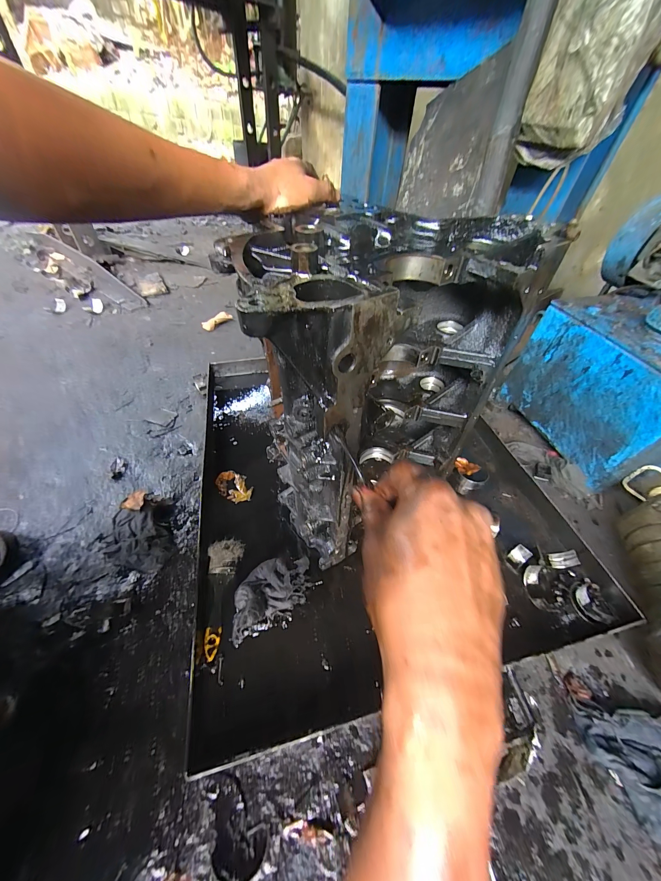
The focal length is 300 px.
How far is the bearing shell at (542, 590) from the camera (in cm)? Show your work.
Endpoints: (538, 564), (544, 610)
Real span ≈ 8.2 cm
Apparent span = √((544 − 538)² + (610 − 564)²) = 46 px
Depth = focal length × real span ÷ apparent span = 300 × 8.2 ÷ 46 = 53.5 cm
